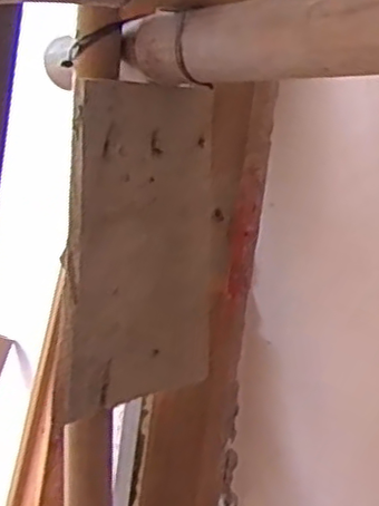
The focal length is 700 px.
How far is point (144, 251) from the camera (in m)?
0.656
